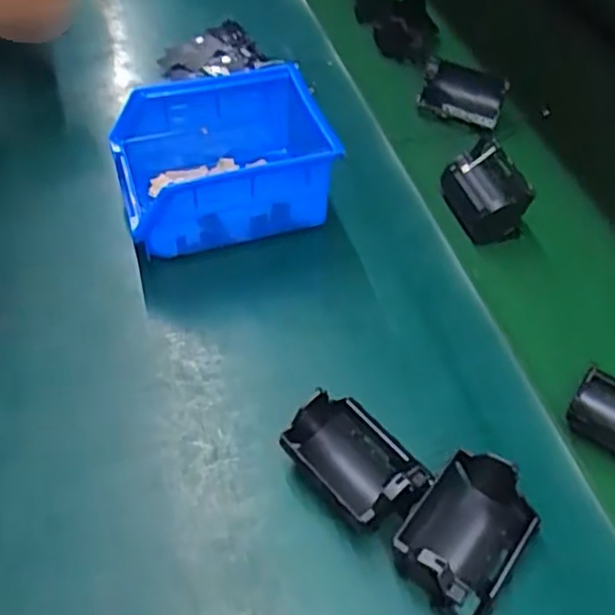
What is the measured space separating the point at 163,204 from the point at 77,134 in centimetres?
19.6

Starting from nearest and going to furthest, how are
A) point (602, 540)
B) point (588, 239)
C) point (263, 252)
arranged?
point (602, 540) → point (263, 252) → point (588, 239)

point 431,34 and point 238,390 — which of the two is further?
point 431,34

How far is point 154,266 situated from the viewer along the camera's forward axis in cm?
48.0

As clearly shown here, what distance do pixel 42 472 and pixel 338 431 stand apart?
0.159 metres

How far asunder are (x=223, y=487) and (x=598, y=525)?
198 millimetres

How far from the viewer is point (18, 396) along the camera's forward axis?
421 millimetres

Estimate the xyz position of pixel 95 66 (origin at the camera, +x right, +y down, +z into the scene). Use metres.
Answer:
(-0.190, -0.217, 0.642)

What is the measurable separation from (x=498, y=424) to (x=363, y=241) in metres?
0.160

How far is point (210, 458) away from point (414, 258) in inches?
7.37

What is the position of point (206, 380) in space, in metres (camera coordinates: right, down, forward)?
(-0.059, 0.043, 0.423)

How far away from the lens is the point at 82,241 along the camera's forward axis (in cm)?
51.3

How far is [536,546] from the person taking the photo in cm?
35.4

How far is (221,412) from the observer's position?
40.8 cm

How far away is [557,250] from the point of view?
54.6cm

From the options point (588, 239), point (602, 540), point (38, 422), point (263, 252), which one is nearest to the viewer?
point (602, 540)

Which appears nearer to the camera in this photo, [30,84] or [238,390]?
[238,390]

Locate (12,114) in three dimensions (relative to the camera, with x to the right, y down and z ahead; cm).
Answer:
(-24.8, -16.3, 60.4)

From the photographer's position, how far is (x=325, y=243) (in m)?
0.497

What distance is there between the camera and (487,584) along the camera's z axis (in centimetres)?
34.3

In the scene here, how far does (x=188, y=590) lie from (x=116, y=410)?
4.50 inches

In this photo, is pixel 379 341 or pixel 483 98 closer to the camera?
pixel 379 341

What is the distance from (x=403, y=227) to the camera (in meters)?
0.489
